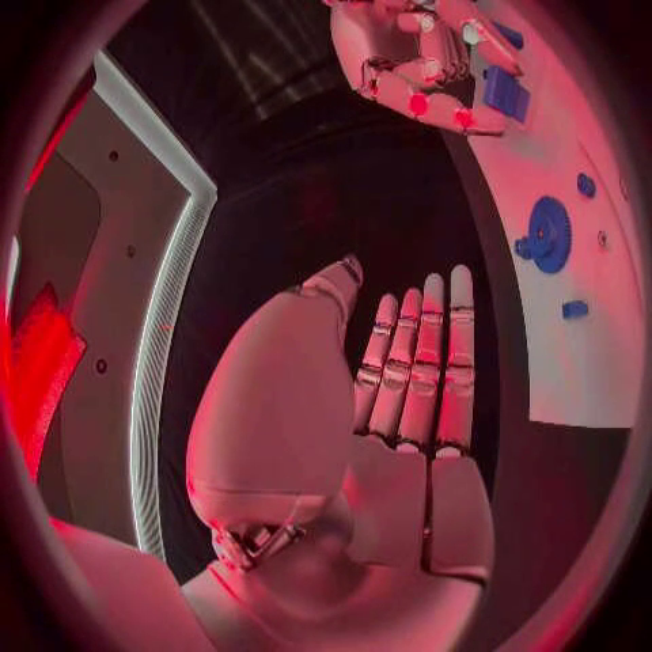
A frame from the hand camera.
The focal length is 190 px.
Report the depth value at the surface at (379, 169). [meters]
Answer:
0.799 meters
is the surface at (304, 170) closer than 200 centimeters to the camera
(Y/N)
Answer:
Y
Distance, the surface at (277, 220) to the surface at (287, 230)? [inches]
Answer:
4.3 inches
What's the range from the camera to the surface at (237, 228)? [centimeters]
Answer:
102.7 centimeters
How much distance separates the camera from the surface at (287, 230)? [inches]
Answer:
34.0 inches
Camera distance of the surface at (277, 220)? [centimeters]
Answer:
91.3 centimeters
